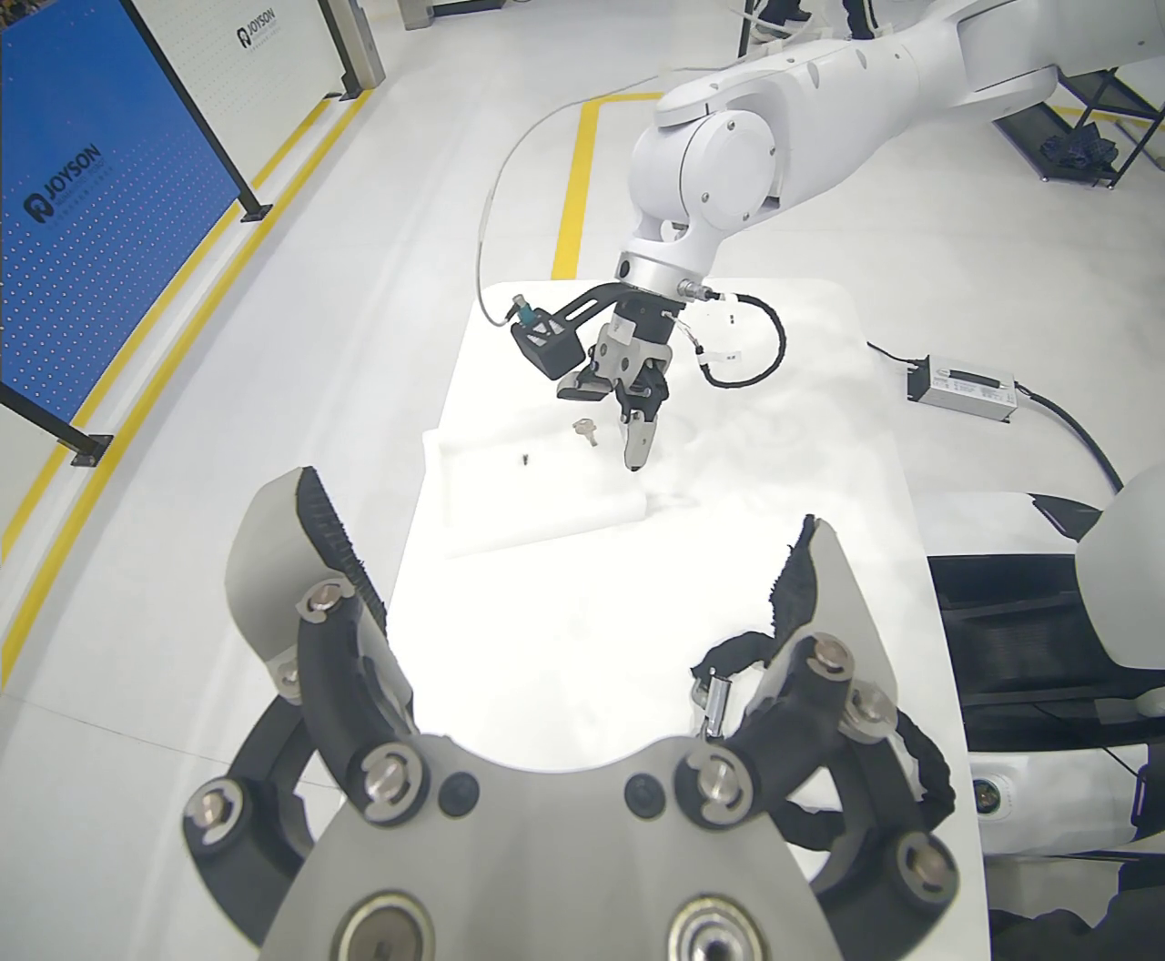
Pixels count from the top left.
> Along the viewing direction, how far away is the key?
22.3 inches
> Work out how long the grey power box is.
11.7 inches
